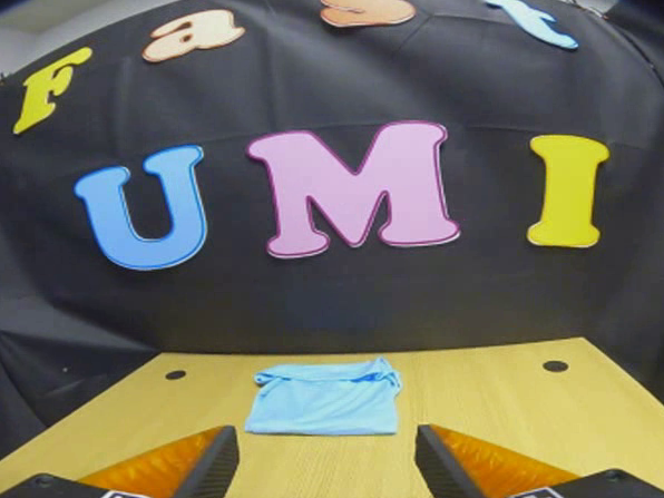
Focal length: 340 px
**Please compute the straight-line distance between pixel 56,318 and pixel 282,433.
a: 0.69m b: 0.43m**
a: 0.69m

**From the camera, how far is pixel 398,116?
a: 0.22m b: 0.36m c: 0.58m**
c: 0.58m

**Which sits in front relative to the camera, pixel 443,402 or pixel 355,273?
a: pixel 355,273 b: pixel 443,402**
b: pixel 443,402

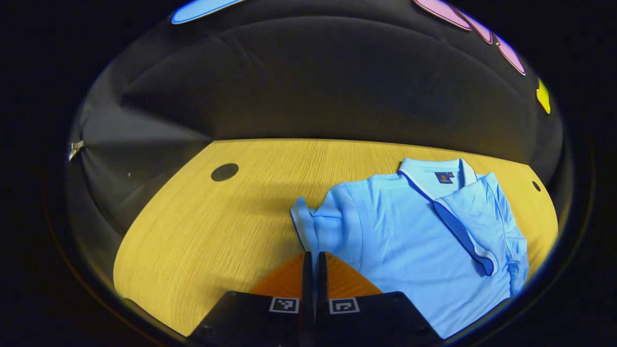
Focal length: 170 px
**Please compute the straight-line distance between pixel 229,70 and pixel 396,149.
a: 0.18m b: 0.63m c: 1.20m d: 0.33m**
d: 0.33m

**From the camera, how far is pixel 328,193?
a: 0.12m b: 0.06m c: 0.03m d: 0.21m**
d: 0.21m

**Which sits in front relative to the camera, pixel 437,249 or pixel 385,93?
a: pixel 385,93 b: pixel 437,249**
b: pixel 437,249

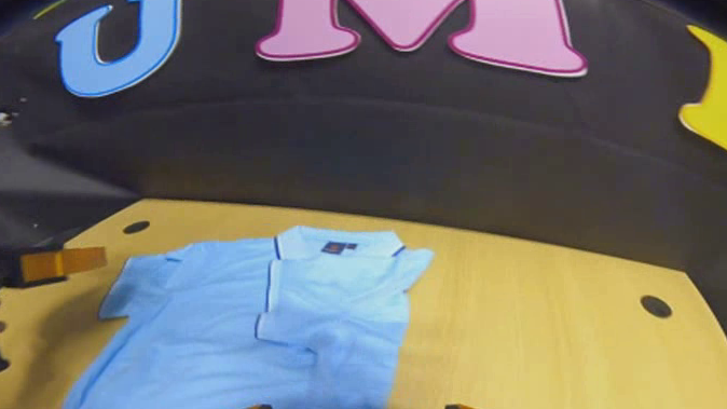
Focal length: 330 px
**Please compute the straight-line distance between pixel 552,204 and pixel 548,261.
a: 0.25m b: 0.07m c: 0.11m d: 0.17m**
c: 0.11m

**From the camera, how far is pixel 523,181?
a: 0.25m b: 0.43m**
b: 0.43m

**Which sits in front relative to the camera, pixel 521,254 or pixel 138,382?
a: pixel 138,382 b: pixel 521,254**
a: pixel 138,382

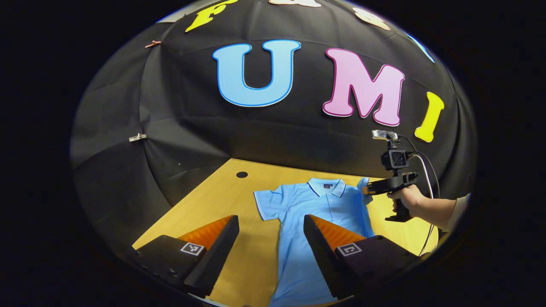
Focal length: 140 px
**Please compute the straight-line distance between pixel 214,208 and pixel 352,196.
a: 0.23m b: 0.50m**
b: 0.50m

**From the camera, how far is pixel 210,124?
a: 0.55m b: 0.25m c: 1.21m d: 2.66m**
a: 0.55m

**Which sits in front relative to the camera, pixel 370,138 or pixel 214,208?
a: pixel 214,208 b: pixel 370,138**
a: pixel 214,208

